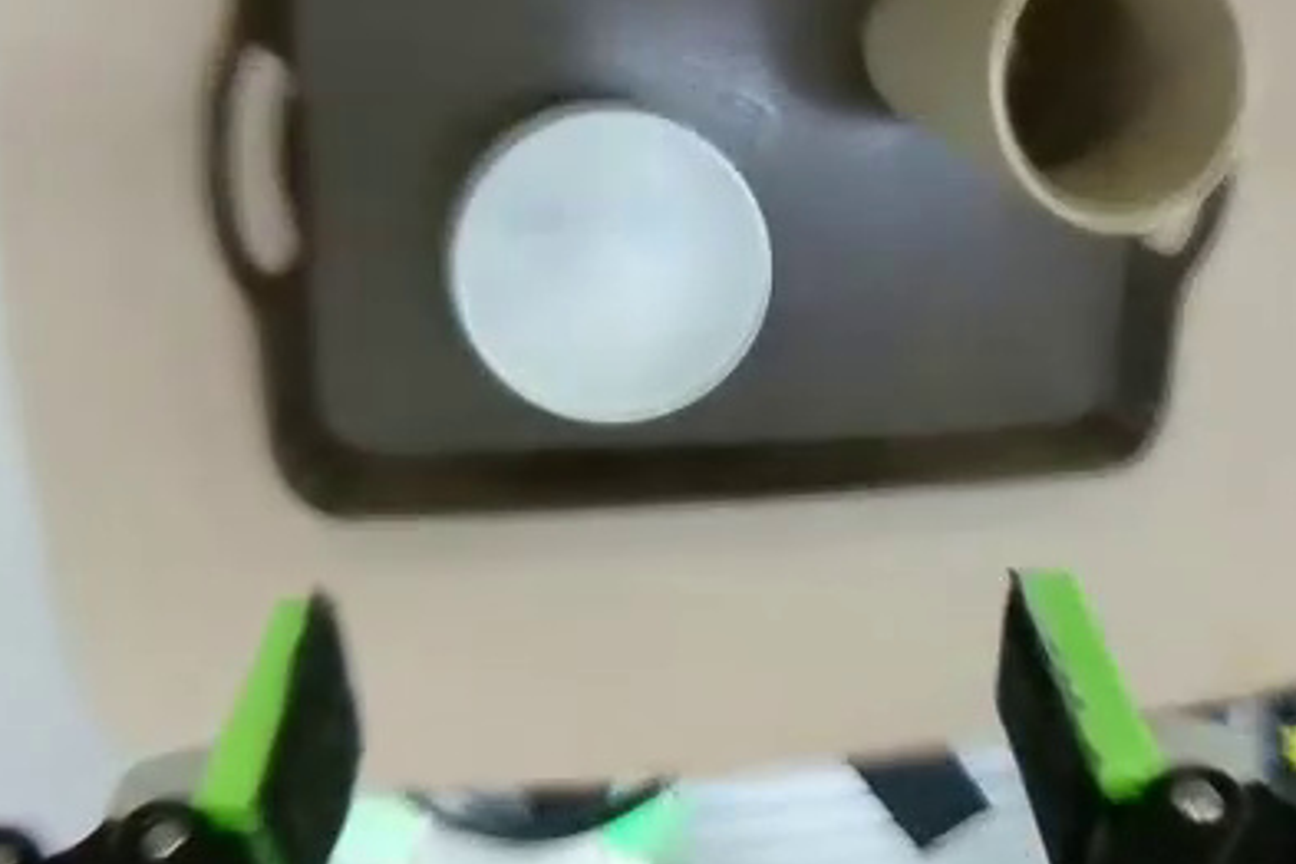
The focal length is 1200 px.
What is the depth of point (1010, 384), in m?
0.53
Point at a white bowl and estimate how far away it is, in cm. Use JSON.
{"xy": [608, 235], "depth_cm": 43.1}
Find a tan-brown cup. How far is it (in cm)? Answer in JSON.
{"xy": [1070, 54], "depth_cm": 43.1}
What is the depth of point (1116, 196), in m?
0.36
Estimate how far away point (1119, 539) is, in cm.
57.0
